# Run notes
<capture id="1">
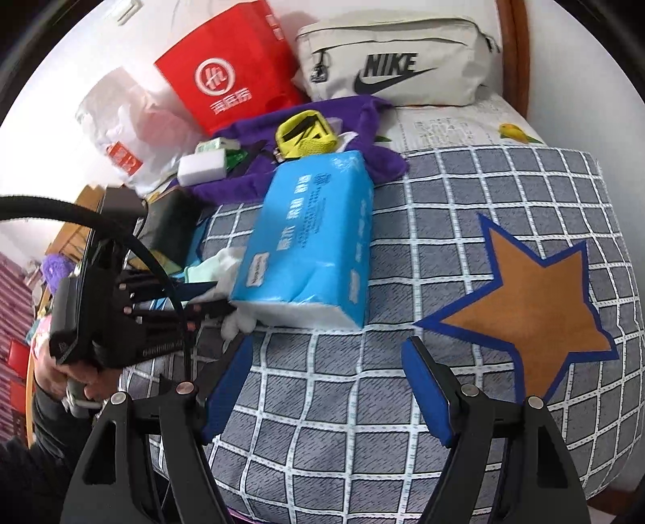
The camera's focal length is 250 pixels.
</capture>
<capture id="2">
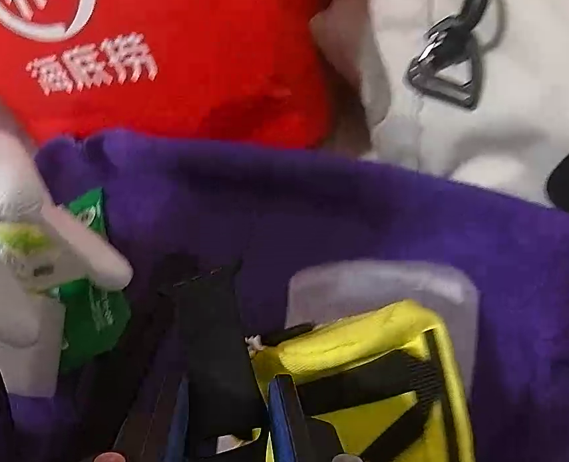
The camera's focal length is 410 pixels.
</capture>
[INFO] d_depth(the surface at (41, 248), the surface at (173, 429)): 7.9cm
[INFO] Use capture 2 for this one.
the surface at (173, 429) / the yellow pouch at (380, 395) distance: 7.0cm
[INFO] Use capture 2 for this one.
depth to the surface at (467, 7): 14.2cm
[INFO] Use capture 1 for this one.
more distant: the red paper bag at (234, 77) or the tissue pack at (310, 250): The red paper bag
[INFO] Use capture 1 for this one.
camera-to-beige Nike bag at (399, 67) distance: 27.8cm
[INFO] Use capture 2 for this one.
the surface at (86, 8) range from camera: 16.3cm
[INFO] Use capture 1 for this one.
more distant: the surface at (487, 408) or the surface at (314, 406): The surface at (314, 406)
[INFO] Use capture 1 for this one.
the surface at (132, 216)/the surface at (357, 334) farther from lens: The surface at (357, 334)
